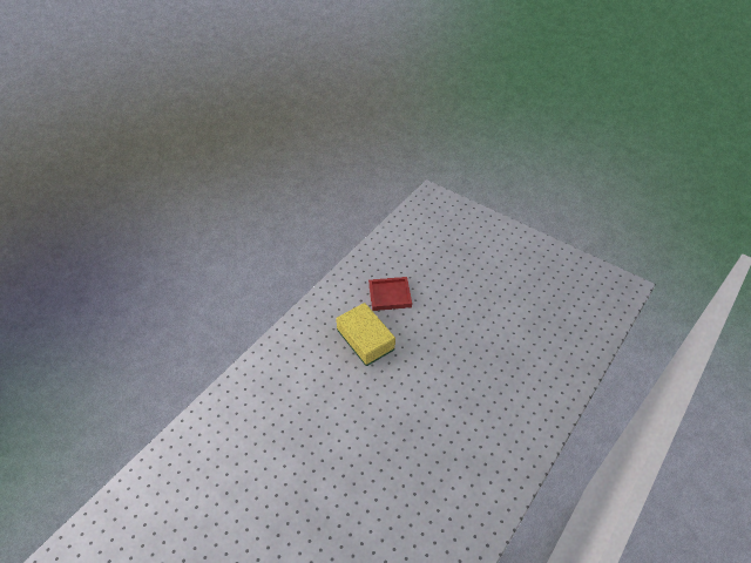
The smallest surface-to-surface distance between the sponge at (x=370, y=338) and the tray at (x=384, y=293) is 17 mm.
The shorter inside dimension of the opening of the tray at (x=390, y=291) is 60 mm.
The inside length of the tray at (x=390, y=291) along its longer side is 69 mm.
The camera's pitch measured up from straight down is 41 deg.
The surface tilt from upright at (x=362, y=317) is 90 deg.
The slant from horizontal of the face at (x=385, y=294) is 0 deg.
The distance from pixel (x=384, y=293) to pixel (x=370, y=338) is 143 mm.
